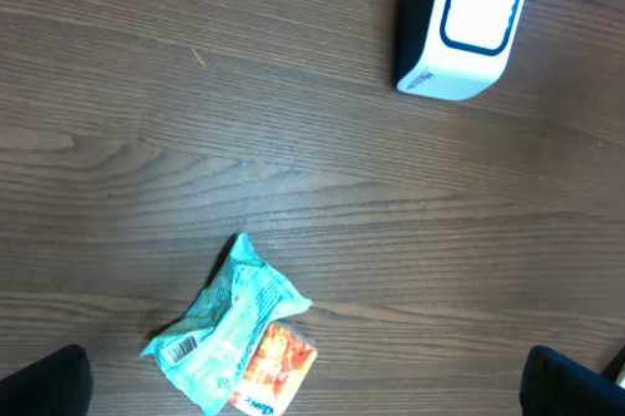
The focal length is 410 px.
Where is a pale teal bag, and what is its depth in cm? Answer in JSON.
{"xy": [202, 350], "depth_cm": 32.0}
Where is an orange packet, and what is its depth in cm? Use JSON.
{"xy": [286, 355], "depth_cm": 34.2}
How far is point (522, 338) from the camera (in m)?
0.457
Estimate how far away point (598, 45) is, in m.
0.491
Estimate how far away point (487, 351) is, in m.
0.442
